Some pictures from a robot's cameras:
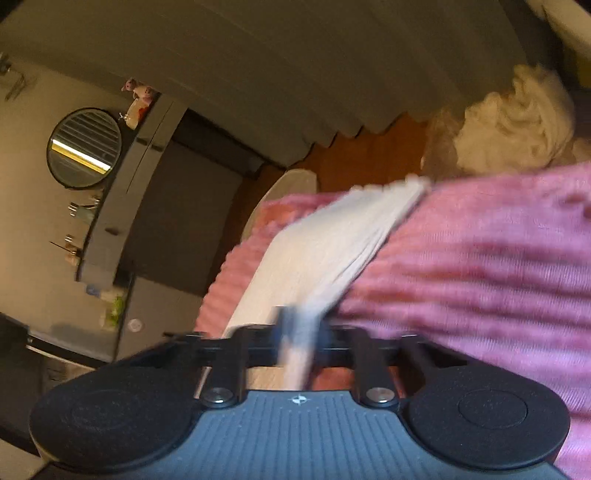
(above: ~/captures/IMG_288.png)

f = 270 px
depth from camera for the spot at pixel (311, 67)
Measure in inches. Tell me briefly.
Around 25.7 inches.
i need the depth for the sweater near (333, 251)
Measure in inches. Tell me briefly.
Looks like 6.4 inches.
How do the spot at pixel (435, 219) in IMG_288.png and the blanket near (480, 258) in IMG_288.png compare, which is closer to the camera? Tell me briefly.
Should be the blanket near (480, 258) in IMG_288.png.
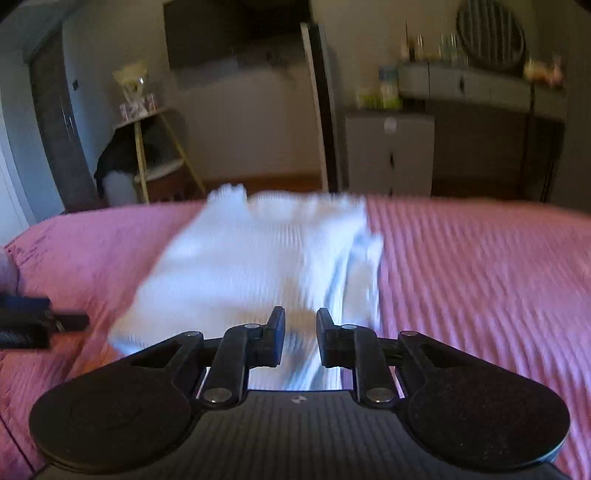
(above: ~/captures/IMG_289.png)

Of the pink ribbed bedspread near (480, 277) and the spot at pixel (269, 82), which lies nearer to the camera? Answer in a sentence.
The pink ribbed bedspread near (480, 277) is closest.
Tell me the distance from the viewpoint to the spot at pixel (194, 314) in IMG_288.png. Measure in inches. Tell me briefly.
40.5 inches or so.
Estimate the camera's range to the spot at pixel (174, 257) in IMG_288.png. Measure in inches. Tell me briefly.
Maybe 53.2 inches.
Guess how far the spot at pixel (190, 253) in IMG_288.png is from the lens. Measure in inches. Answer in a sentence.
The camera is 55.2 inches from the spot at pixel (190, 253) in IMG_288.png.
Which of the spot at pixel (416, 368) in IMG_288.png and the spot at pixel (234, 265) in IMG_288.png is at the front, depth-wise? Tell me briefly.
The spot at pixel (416, 368) in IMG_288.png.
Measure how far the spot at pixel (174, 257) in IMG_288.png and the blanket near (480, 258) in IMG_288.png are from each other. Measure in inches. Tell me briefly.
57.3 inches or so.
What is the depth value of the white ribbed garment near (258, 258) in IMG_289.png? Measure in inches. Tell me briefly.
Around 8.2 inches.
